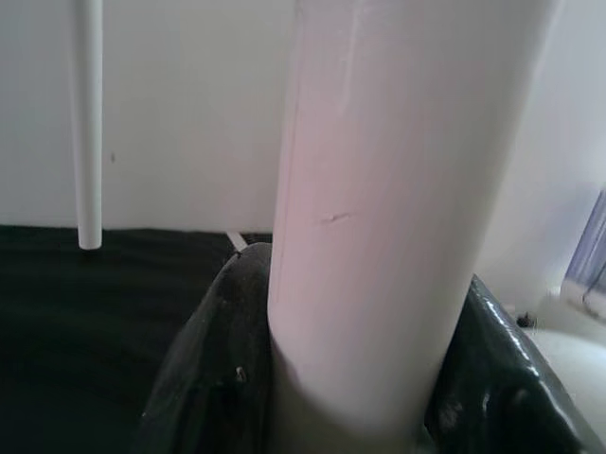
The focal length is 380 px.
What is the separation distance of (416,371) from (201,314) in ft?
0.116

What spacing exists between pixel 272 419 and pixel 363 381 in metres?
0.018

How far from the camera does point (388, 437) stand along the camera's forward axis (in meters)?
0.061

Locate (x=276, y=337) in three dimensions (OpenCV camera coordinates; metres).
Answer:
(-0.005, 0.019, 0.063)

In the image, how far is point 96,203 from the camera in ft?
1.520

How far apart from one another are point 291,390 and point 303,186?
0.109 ft

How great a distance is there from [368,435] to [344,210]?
3.7 cm

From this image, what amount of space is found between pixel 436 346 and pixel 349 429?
19mm

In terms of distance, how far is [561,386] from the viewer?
0.183ft

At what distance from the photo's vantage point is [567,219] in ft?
2.756

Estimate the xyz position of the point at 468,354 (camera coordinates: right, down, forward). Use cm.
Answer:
(2.5, 2.1, 5.8)

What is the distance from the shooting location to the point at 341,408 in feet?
0.197

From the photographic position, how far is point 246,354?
0.056 meters

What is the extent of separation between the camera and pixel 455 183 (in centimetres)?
5.7

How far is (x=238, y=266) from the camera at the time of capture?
0.070 m

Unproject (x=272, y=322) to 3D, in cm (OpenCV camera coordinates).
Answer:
(-0.5, 1.7, 6.4)

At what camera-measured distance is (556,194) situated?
0.810 m
